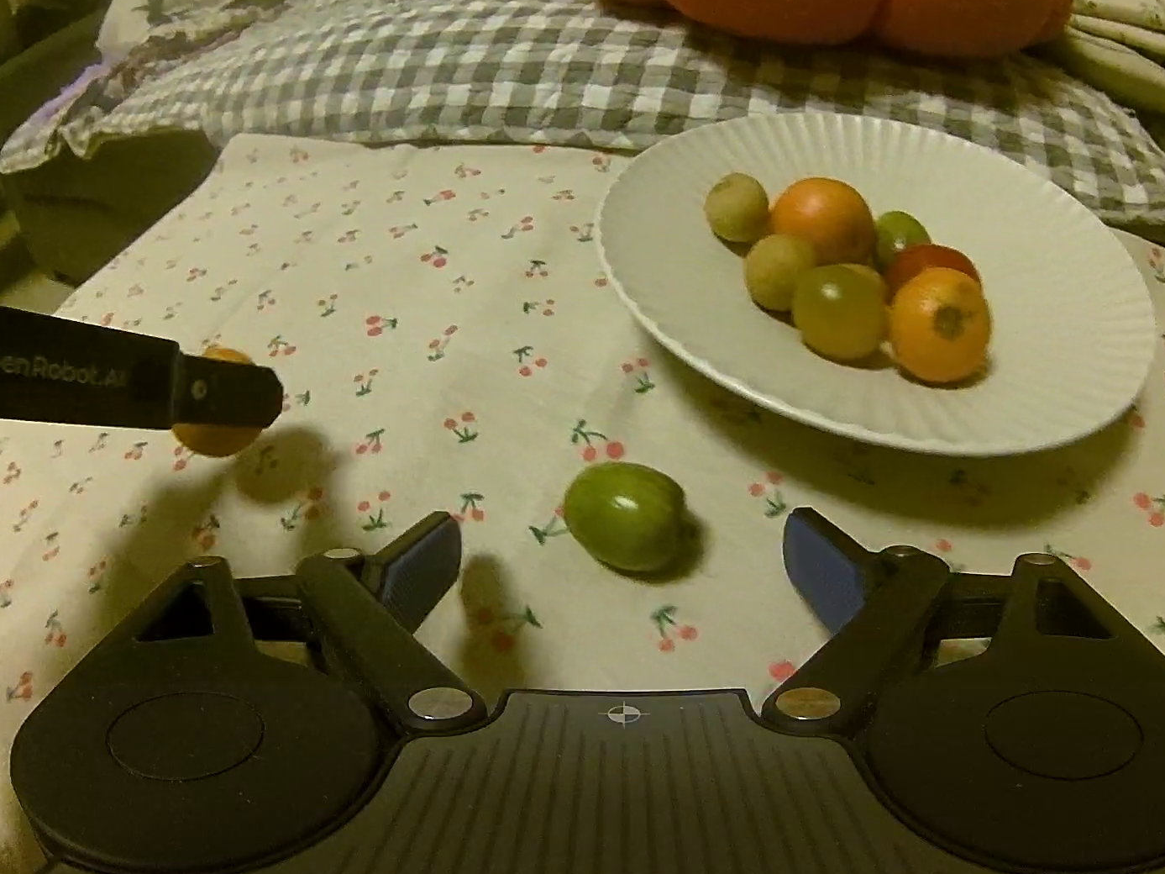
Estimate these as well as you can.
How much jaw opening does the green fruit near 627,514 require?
3.1cm
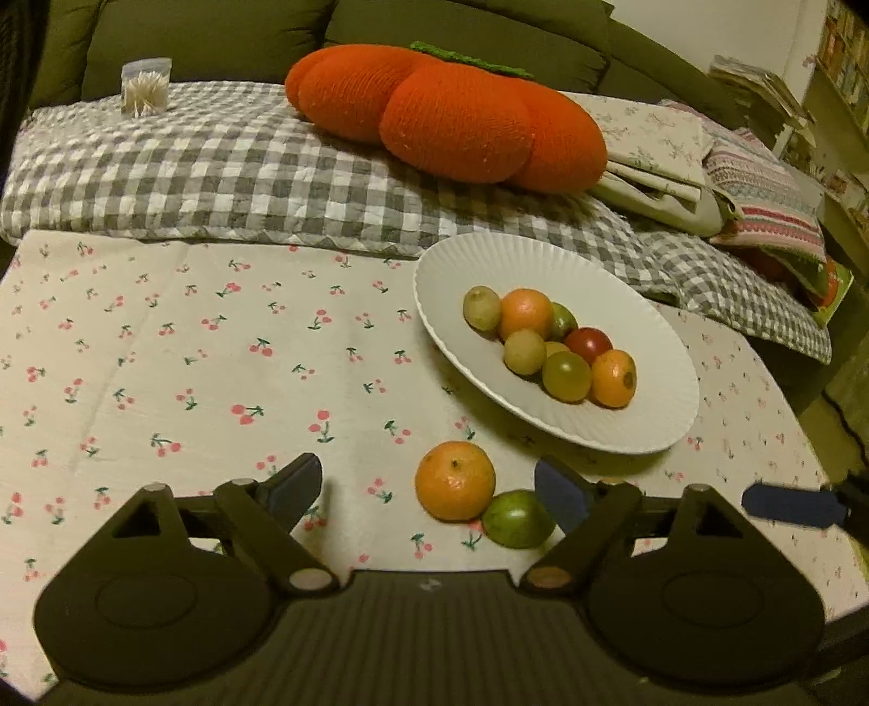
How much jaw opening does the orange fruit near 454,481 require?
3.5cm
